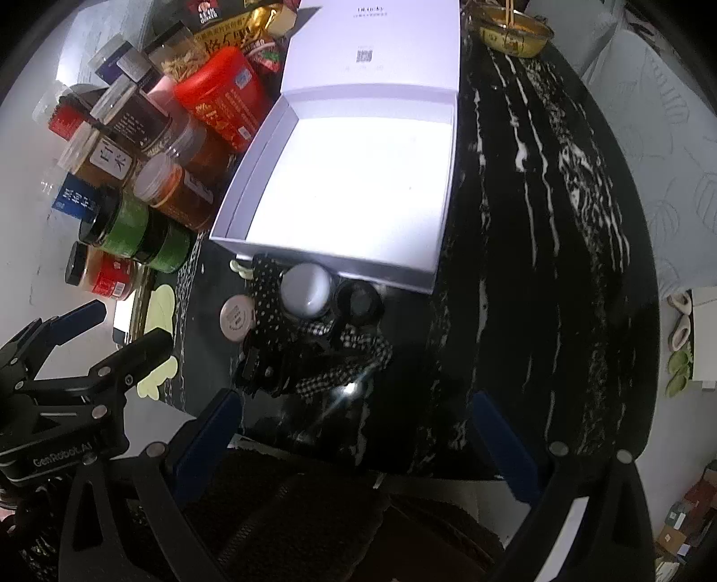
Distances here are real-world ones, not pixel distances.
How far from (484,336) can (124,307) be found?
490mm

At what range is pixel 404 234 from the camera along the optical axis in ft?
0.884

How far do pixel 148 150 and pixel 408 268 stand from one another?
12.98 inches

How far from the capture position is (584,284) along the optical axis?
219 millimetres

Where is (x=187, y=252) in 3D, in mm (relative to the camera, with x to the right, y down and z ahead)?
(-240, -78, 333)

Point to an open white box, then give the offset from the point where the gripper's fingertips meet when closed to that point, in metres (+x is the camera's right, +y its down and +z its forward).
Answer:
(323,259), offset (-0.031, -0.078, 0.112)

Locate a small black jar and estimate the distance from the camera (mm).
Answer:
[358, 303], 267 mm

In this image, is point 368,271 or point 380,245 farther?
point 380,245

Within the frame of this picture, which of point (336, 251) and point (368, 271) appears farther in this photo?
point (336, 251)

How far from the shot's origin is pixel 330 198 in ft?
0.966

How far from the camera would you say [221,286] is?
0.313 m

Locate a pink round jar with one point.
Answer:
(237,317)

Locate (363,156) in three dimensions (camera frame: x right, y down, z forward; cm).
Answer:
(0.8, -18.0, 29.5)

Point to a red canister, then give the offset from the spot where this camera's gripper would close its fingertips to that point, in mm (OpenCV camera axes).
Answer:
(223, 96), offset (-159, -286, 97)

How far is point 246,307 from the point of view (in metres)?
0.275

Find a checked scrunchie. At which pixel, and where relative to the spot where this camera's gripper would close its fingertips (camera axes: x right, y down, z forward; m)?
[345,358], offset (-0.012, 0.011, 0.121)

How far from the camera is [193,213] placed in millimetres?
286

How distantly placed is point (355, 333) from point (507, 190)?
0.229 meters

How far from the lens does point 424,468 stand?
23.0 cm

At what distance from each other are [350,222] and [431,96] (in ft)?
0.585

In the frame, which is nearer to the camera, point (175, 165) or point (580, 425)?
point (580, 425)

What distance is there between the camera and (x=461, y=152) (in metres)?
0.272

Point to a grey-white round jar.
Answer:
(307, 288)
